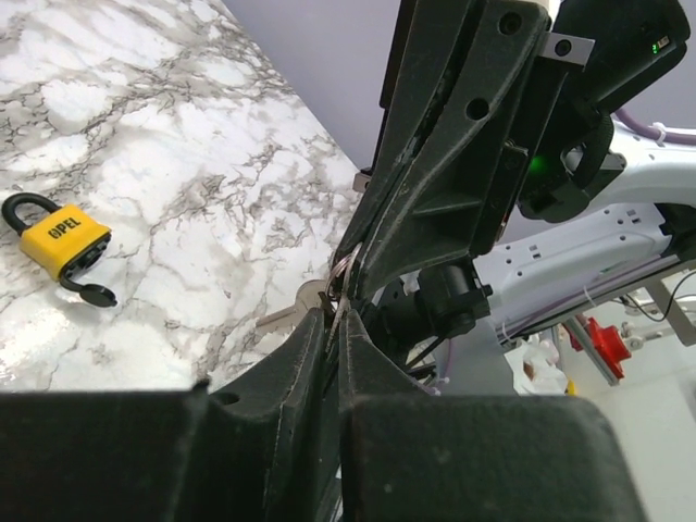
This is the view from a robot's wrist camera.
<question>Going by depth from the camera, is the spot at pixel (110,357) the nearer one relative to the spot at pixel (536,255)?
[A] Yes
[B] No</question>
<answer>A</answer>
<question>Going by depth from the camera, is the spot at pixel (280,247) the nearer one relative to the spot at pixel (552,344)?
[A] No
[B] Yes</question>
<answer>B</answer>
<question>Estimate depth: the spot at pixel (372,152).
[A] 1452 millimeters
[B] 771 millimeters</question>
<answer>B</answer>
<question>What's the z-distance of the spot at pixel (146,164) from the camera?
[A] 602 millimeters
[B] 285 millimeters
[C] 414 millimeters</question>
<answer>C</answer>
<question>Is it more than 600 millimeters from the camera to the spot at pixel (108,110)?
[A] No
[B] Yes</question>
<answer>A</answer>
